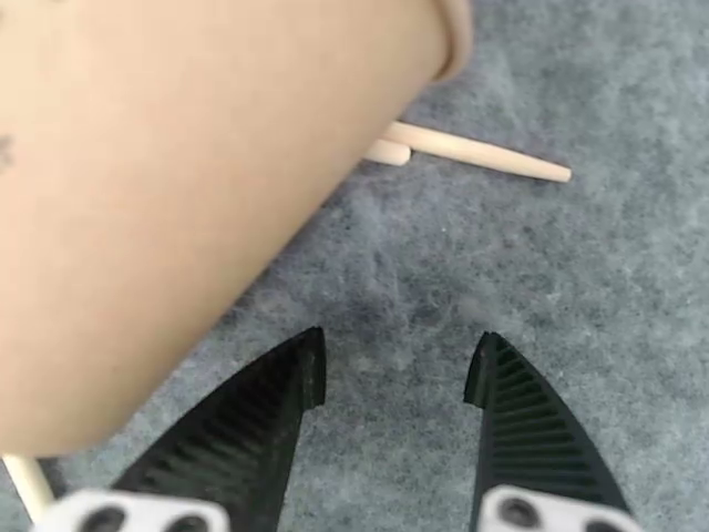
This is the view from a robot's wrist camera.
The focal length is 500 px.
So how far is the spot at 242,469 from the printed cup near 166,166?
[A] 5 cm
[B] 9 cm
[A]
Any idea how far the spot at 534,90 is from the spot at 478,353?
[A] 15 cm
[B] 7 cm
[B]
The printed cup near 166,166 vs the spot at 515,174, which is nearer the lens?
[A] the printed cup near 166,166
[B] the spot at 515,174
[A]
